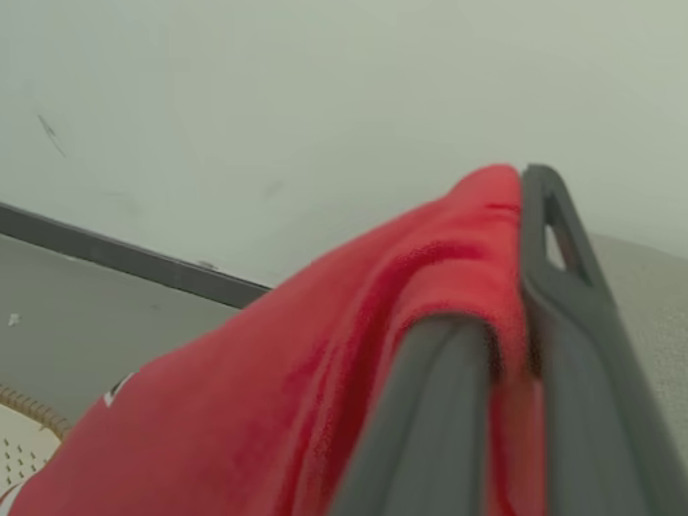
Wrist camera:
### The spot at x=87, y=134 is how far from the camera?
Around 745 millimetres

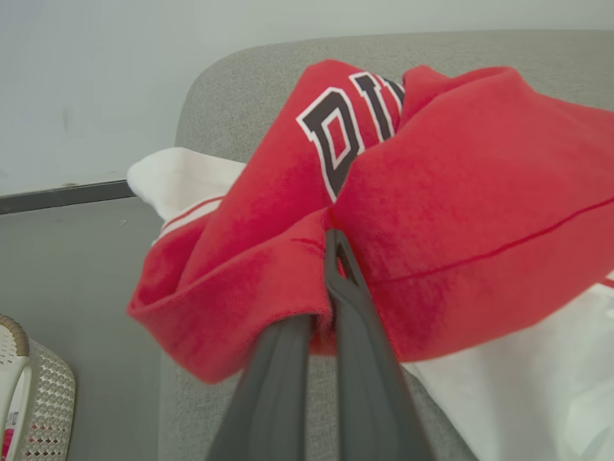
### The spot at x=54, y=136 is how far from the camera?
Around 462 millimetres

